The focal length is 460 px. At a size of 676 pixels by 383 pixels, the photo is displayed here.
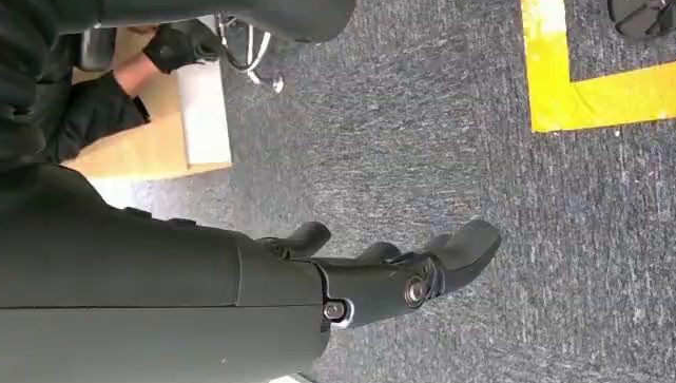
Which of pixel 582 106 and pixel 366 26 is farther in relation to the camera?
pixel 366 26

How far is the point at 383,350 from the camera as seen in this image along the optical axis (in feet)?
3.07

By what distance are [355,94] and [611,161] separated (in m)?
0.50

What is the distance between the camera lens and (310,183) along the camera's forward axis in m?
1.07

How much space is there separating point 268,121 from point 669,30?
0.90 meters

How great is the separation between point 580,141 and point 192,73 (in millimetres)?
1124

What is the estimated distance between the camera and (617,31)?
504mm

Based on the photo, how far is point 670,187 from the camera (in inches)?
18.91

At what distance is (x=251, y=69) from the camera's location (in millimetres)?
1174

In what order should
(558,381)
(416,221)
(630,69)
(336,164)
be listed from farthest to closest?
1. (336,164)
2. (416,221)
3. (558,381)
4. (630,69)

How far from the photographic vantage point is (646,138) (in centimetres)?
49.4

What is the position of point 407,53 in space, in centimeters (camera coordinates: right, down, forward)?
(12.0, -23.6, 77.6)

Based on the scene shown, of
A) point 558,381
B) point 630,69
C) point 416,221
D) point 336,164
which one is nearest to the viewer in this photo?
point 630,69

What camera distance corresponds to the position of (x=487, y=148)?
0.67 meters

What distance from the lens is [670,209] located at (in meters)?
0.48

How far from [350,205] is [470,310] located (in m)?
0.34

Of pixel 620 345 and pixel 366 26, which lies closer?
pixel 620 345

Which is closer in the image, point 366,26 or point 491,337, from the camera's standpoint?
point 491,337

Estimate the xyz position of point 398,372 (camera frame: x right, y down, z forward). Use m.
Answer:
(0.122, 0.367, 0.908)

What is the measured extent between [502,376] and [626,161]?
0.39 m

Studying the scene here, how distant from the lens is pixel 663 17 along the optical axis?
0.46 metres

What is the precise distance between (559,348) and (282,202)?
0.75m

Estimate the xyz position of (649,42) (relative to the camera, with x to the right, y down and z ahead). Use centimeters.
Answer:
(34.5, -16.5, 48.0)
